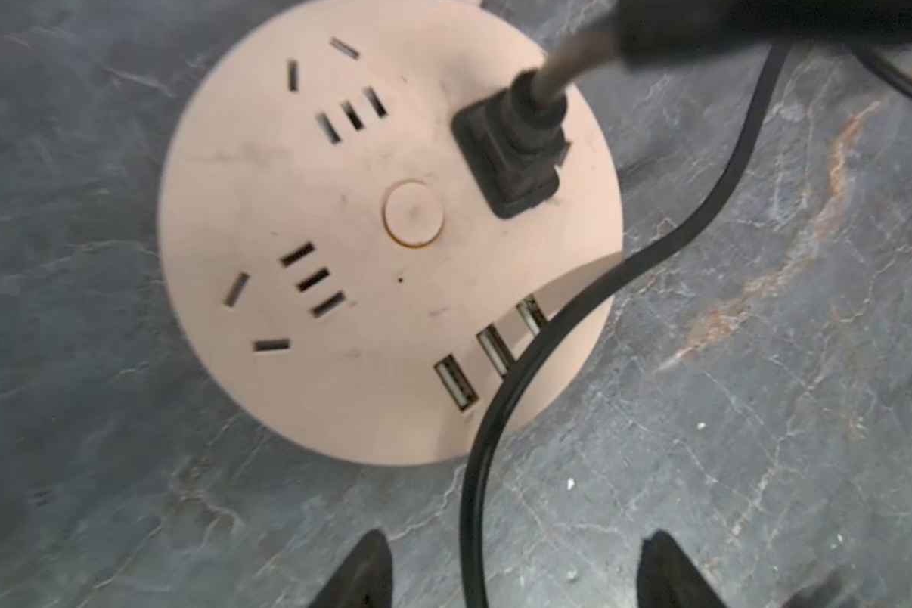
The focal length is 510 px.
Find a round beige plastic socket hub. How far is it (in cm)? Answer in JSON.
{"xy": [360, 298], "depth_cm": 11.7}
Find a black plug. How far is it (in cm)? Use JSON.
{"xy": [506, 128], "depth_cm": 10.3}
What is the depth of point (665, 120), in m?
0.174
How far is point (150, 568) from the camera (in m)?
0.127
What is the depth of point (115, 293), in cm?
13.2
